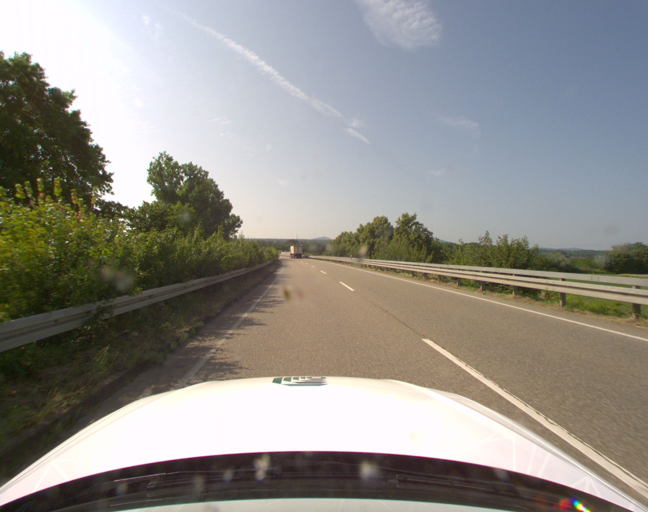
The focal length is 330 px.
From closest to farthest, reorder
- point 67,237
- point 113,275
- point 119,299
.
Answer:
point 67,237, point 113,275, point 119,299

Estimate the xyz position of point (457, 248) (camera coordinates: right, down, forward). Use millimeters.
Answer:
(8249, -454, 21444)

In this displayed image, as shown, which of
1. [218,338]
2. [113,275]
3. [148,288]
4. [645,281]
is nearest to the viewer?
[113,275]

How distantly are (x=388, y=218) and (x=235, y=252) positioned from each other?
54070mm

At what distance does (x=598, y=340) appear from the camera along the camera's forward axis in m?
5.87

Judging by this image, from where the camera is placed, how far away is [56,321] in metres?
3.95

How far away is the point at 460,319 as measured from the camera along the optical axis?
7592mm

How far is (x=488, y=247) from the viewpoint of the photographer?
1861 centimetres

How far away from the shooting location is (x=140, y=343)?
4.80 metres

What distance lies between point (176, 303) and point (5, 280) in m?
4.37

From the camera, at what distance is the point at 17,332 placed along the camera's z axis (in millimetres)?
3101

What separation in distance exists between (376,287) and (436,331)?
789 cm

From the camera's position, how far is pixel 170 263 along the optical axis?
326 inches

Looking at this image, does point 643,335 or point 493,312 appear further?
point 493,312

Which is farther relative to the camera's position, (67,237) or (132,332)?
(132,332)

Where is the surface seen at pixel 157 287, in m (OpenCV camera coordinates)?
(-3.58, 0.67, 6.73)

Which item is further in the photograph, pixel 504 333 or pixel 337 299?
pixel 337 299

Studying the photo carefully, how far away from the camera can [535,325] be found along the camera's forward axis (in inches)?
274

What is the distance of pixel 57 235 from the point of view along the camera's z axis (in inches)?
161

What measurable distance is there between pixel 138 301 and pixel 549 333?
7.65 meters

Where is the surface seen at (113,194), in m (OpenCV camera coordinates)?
(-19.22, -5.52, 28.11)

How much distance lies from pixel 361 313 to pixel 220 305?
3.81m

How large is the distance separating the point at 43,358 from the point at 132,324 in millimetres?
2137
